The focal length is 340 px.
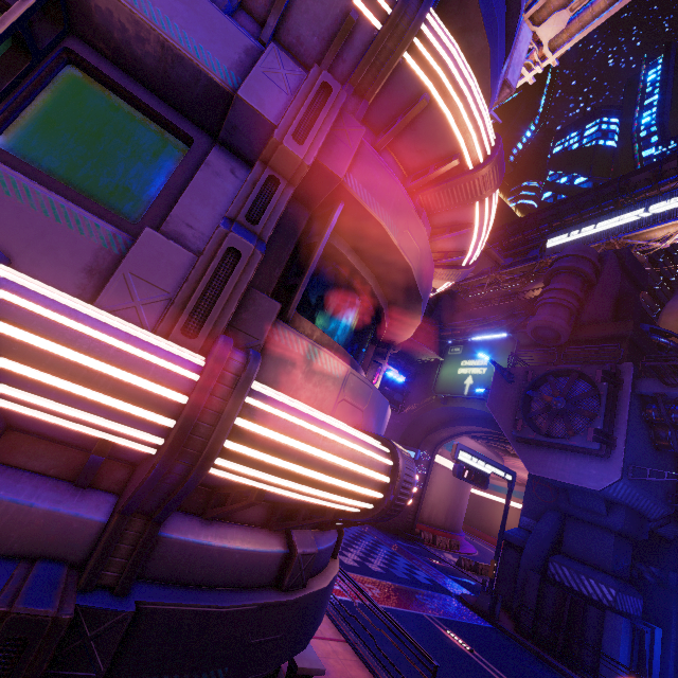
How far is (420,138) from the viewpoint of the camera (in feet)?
14.9

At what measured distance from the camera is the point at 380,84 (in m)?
3.86

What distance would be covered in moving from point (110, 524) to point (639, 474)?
20.8 metres

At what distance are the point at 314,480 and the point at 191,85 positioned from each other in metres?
3.72

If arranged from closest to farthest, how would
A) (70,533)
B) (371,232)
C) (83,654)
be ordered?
(83,654)
(70,533)
(371,232)

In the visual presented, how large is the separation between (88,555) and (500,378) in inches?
896

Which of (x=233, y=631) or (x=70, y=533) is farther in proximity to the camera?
(x=233, y=631)

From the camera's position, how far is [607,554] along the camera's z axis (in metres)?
16.0

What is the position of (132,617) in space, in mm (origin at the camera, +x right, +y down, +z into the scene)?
(-1465, 1977, 2410)

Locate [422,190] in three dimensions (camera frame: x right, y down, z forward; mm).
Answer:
(1272, -2276, 5184)

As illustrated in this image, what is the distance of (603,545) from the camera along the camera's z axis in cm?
1623

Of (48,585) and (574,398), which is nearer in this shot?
(48,585)

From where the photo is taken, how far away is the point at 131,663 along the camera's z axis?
2.40 m

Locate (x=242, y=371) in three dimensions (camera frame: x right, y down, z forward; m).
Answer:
(-0.68, 0.23, 2.38)

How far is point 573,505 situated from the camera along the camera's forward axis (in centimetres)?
1770

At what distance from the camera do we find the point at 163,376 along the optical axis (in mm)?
2174

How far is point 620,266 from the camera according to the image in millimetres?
26875

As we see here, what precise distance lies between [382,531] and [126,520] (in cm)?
3259

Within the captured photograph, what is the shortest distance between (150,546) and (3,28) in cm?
394

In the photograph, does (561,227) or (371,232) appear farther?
(561,227)

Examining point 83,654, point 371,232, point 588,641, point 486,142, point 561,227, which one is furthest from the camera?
point 561,227

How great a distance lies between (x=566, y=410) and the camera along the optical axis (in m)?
17.0

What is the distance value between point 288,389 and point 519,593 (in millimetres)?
22568
